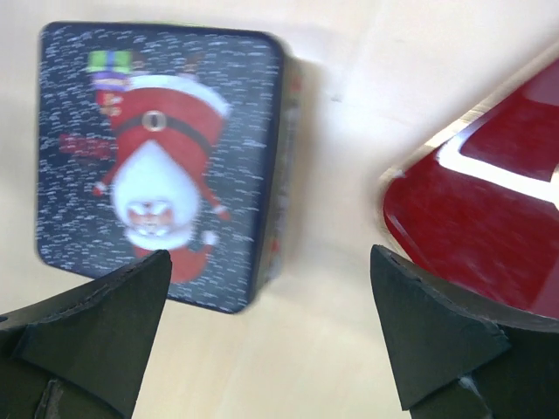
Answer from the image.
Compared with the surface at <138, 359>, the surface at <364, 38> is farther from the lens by 105 millimetres.
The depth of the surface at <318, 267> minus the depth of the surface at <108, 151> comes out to 38 millimetres.
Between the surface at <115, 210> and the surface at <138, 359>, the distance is 135 millimetres.
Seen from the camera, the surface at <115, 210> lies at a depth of 226 millimetres.
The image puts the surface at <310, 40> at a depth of 231 millimetres.
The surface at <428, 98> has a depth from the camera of 217 millimetres.
